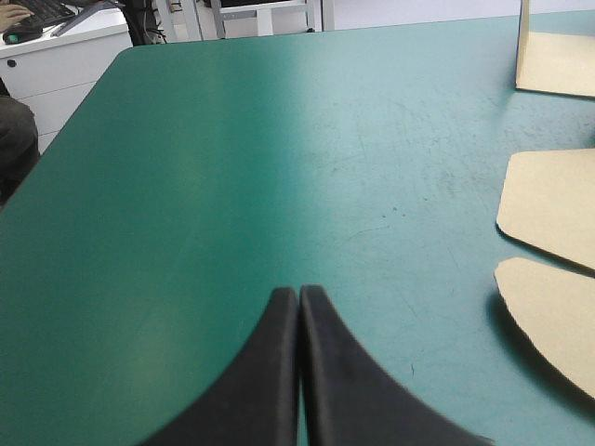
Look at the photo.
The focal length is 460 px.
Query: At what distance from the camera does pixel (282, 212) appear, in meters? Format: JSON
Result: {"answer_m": 0.401}
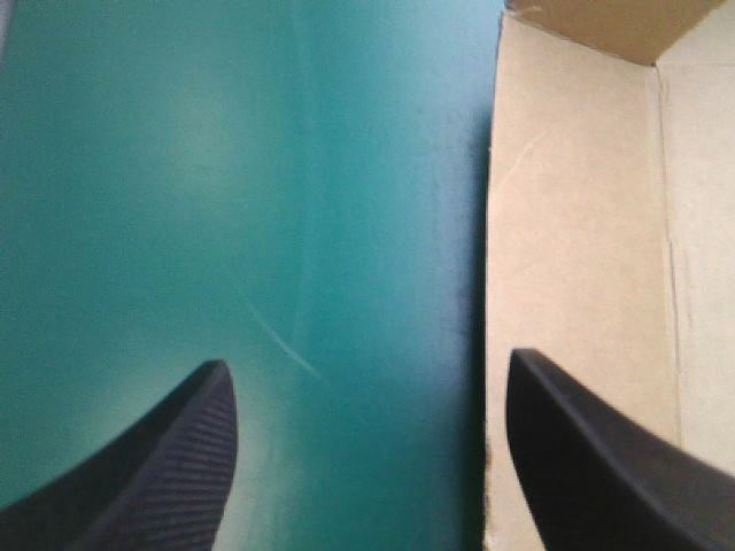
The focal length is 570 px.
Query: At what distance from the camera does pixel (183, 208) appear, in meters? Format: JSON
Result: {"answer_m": 0.315}
